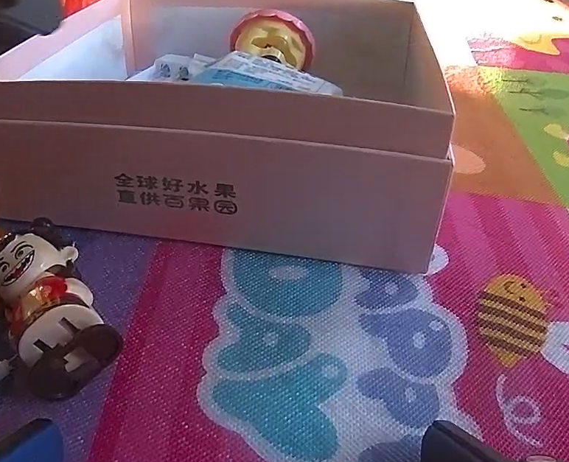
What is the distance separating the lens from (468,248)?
0.756 feet

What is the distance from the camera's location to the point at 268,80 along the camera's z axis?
0.246 meters

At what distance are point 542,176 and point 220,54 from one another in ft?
0.707

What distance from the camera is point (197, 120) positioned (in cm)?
19.0

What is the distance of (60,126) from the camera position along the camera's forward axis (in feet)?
0.645

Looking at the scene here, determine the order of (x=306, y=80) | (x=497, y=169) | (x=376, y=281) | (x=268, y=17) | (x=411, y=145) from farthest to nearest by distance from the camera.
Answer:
(x=268, y=17) → (x=497, y=169) → (x=306, y=80) → (x=376, y=281) → (x=411, y=145)

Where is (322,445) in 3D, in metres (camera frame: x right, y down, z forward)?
(0.012, 0.061, 0.150)

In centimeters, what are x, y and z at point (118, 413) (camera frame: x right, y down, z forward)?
(-5.0, 5.5, 15.4)

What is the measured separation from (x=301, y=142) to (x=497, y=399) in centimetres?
10.9

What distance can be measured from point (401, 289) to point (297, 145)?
0.222 ft

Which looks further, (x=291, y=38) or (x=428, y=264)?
(x=291, y=38)

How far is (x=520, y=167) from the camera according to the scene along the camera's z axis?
0.972 ft

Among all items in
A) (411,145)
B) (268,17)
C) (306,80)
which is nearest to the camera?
(411,145)

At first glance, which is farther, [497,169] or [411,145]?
[497,169]

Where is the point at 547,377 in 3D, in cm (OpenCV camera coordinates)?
(9.4, 4.9, 17.3)

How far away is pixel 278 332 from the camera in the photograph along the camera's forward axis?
186 mm

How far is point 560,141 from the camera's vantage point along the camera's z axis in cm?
32.9

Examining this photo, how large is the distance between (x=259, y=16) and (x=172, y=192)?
6.65 inches

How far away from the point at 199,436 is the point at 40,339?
0.055 metres

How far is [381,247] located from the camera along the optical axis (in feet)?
0.686

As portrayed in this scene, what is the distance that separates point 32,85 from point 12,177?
0.150 feet

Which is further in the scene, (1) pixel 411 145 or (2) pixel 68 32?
(2) pixel 68 32

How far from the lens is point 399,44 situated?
33.1 cm
